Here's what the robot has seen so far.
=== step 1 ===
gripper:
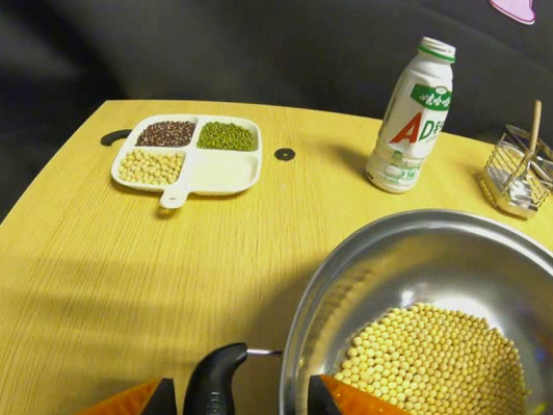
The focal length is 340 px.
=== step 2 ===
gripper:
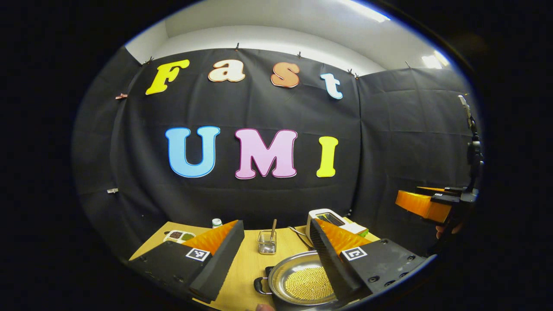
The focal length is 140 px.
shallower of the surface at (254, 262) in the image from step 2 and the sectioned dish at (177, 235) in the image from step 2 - the surface at (254, 262) in the image from step 2
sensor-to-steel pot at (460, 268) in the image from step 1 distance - 24.4 centimetres
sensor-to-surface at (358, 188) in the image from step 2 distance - 89.0 centimetres
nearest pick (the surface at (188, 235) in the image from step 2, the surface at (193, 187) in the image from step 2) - the surface at (188, 235) in the image from step 2
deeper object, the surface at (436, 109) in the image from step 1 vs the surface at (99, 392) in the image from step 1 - the surface at (436, 109) in the image from step 1
